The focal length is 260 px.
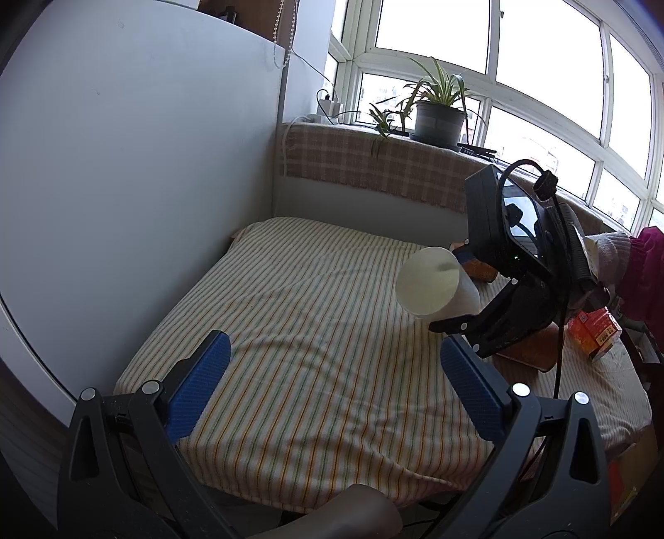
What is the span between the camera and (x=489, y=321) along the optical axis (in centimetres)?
19.0

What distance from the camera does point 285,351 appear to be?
240 millimetres

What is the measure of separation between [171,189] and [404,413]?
0.390 m

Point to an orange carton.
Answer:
(594, 336)

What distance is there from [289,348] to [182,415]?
18.6 cm

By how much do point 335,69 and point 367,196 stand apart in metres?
0.845

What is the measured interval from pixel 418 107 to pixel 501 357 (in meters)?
0.605

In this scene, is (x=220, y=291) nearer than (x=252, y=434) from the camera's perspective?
No

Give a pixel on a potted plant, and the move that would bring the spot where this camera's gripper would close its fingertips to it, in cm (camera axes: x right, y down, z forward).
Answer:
(440, 116), offset (26.8, -39.8, 39.1)

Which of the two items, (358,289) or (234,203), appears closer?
(358,289)

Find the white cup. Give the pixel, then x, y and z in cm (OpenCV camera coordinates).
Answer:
[432, 286], at (10.8, 2.6, 26.4)

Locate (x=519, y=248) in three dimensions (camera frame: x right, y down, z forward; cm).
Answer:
(11.0, -0.8, 12.2)

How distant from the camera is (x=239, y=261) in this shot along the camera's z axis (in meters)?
0.367

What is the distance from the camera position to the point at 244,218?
1.712 ft

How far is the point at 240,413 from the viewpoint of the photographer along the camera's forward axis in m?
0.175

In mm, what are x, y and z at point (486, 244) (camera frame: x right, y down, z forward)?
(91, -11, 132)

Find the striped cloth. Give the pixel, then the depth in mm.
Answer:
[316, 332], 266 mm

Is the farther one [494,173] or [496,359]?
[496,359]

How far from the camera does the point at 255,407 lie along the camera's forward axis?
183mm

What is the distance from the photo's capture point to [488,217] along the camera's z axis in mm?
139

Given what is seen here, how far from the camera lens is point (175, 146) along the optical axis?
277 mm

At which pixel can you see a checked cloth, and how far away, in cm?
(374, 166), 53.8 cm
